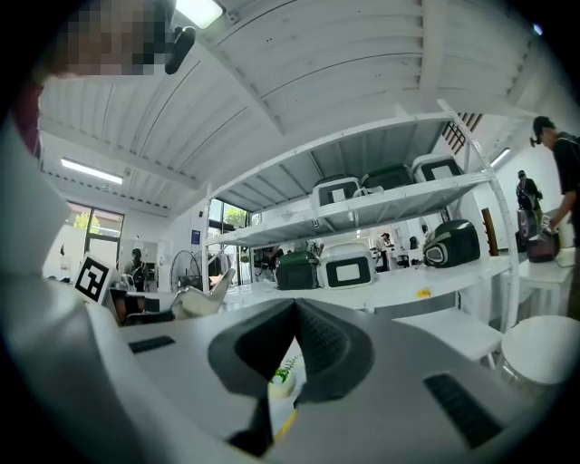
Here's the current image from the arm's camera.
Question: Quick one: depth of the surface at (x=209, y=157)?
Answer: ~184.0 centimeters

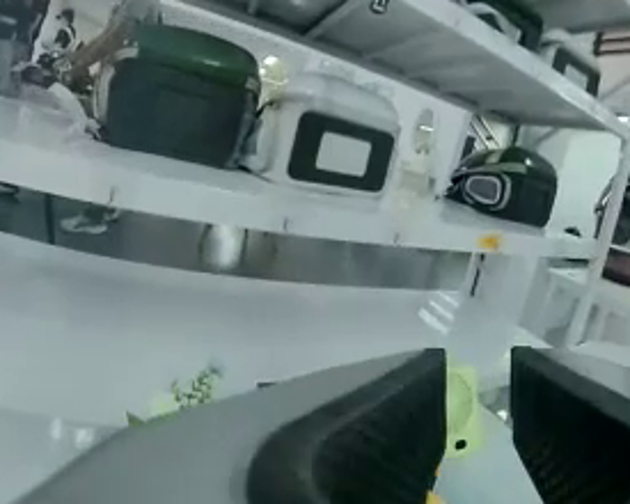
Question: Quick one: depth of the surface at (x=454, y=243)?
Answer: ~68.0 centimeters

